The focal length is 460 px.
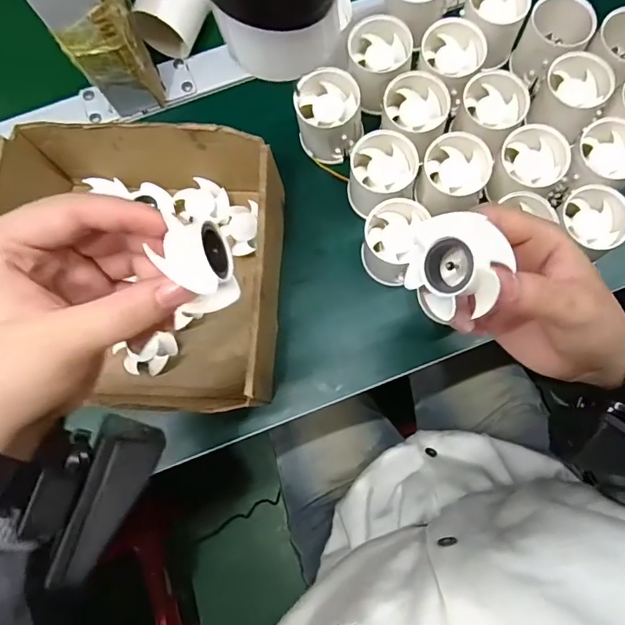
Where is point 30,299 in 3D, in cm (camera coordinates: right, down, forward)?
(-10.4, -0.4, 18.6)

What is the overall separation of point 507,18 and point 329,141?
7.33 inches

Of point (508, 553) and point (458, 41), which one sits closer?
point (508, 553)

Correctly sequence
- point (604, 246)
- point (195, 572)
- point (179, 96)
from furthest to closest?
point (195, 572)
point (179, 96)
point (604, 246)

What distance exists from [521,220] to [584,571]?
17.3cm

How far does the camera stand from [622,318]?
0.725ft

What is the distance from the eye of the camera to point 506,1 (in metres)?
0.387

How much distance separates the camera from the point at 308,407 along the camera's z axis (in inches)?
14.77

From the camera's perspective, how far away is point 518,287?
18.5cm

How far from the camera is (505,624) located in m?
0.203

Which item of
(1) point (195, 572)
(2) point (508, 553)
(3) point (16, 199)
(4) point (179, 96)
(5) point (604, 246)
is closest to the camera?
(2) point (508, 553)

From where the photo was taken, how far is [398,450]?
0.478m

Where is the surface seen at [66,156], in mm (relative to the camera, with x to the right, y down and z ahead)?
(-194, -123, 402)

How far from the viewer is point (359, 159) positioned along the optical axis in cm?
37.0

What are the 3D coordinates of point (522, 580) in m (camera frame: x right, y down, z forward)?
(0.107, 0.136, 0.215)

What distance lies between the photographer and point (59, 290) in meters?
0.211

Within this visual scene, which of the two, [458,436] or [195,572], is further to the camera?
[195,572]

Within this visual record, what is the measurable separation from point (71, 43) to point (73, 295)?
0.245 metres

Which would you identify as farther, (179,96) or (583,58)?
(179,96)

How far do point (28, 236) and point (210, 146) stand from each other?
0.210 metres

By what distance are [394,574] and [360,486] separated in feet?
0.655

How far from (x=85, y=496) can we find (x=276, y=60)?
8.35 inches

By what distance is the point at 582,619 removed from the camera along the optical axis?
0.605 feet
